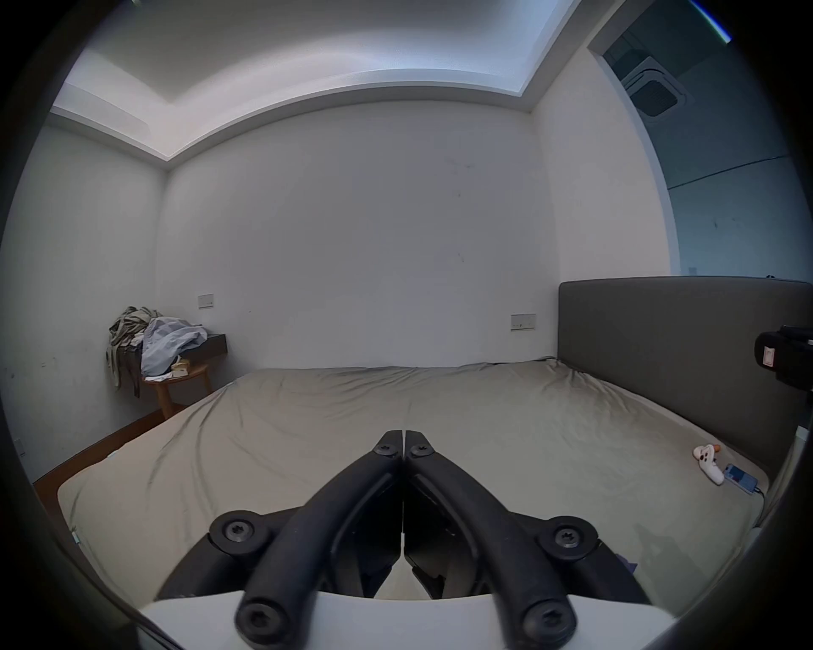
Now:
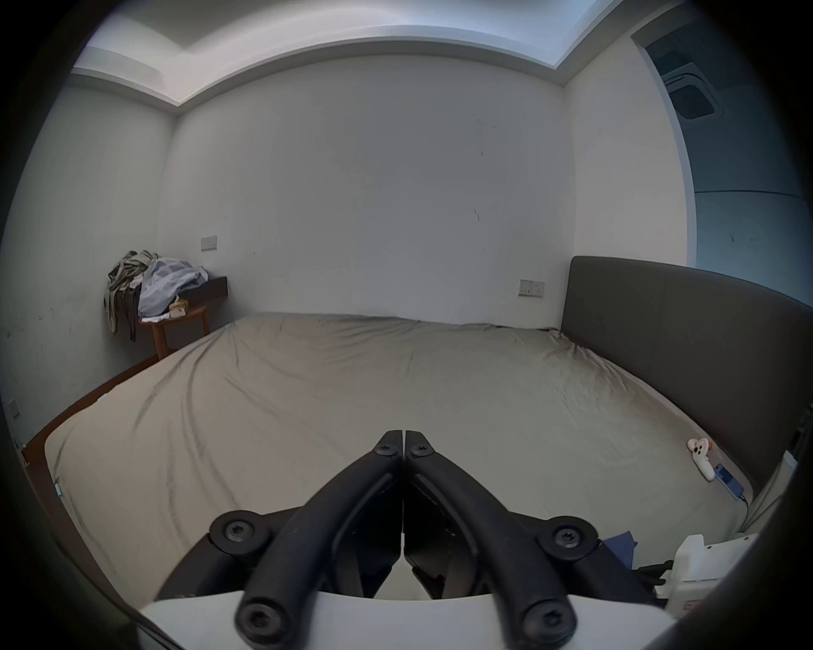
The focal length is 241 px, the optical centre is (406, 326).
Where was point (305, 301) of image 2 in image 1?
[304, 357]
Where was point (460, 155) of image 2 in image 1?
[439, 200]
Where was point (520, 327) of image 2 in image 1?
[516, 361]
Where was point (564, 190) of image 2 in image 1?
[543, 219]
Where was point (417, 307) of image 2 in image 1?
[412, 354]
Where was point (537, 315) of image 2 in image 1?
[532, 346]
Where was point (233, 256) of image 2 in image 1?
[230, 313]
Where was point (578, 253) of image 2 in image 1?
[565, 280]
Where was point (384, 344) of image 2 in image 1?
[382, 396]
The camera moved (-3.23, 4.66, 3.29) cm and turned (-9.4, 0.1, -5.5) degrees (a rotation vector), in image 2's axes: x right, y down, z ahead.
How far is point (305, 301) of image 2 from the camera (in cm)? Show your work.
Same point in image 1: (304, 357)
Lens distortion: small
With the camera's turn undone = (304, 357) rotated by (9.4, -0.1, 5.5) degrees = (303, 307)
Disparity in y = 307 - 301 = 6 px, too small to triangulate
Estimated depth ≈ 140.0 cm
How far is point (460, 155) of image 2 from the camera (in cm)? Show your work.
Same point in image 1: (439, 200)
Lens distortion: too large to triangulate
Estimated depth ≈ 114.5 cm
